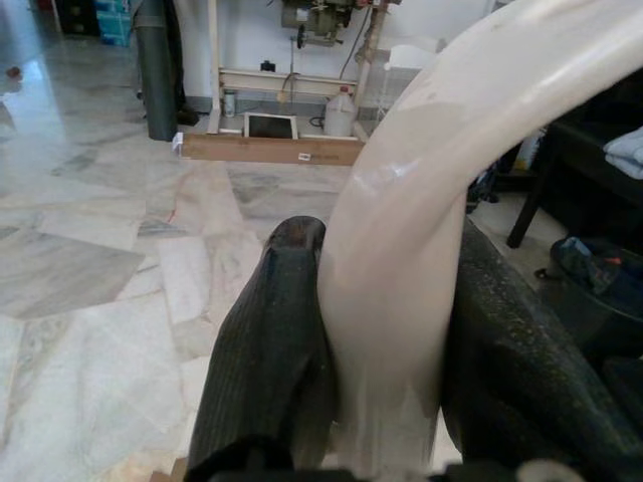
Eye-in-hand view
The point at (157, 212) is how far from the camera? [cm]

around 136.7cm

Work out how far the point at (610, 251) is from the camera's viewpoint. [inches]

around 38.6in

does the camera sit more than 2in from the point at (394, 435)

yes

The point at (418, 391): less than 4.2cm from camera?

no

